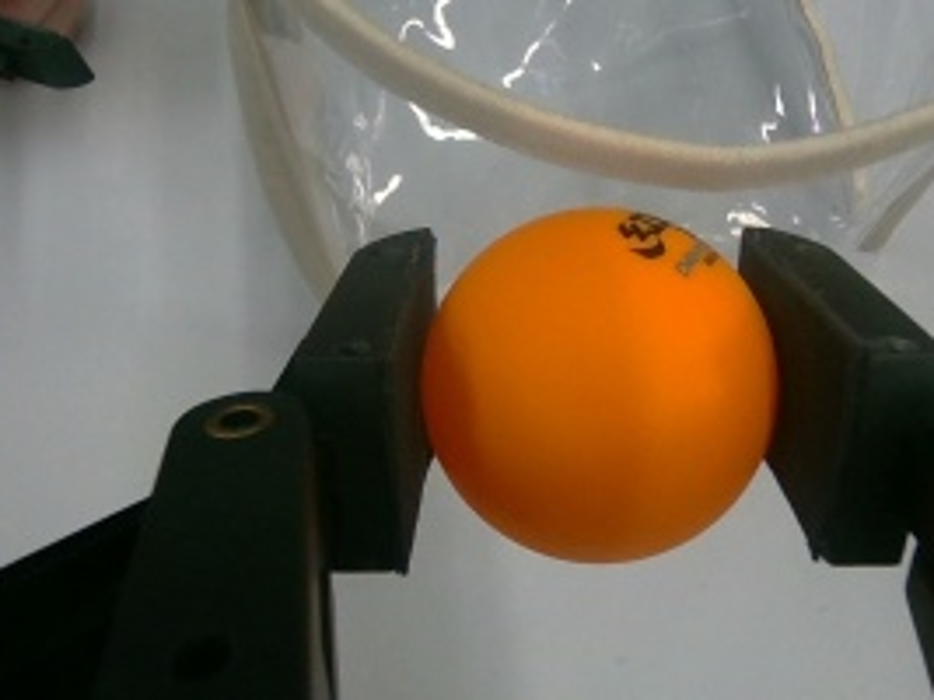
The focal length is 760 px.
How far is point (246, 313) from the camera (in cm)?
32.1
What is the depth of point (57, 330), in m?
0.320
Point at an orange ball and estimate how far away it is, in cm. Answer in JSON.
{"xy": [599, 365], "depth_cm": 8.2}
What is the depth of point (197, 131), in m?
0.346
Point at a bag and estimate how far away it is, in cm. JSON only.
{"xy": [722, 57], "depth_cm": 35.3}
